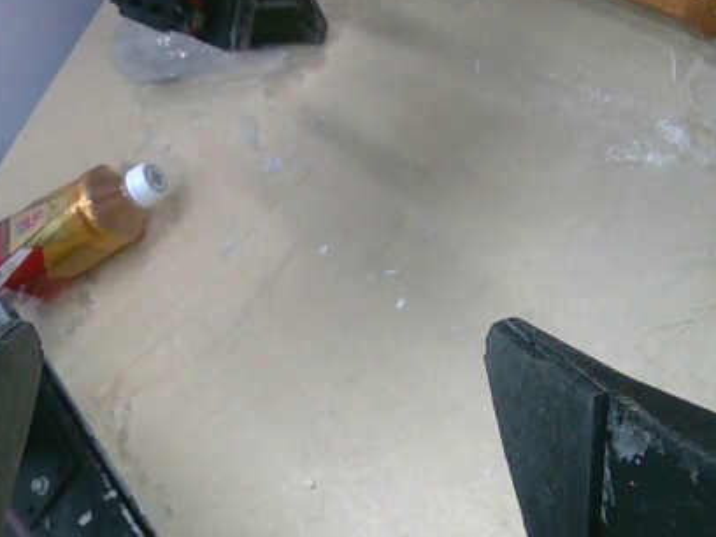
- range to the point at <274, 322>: 51.0 centimetres
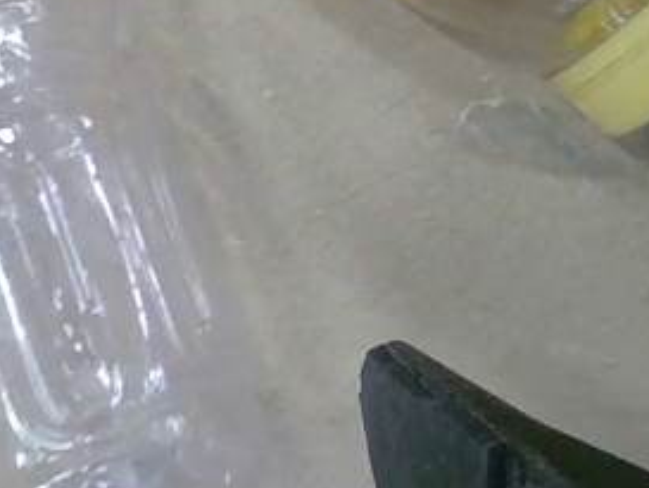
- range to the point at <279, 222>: 23.0 centimetres
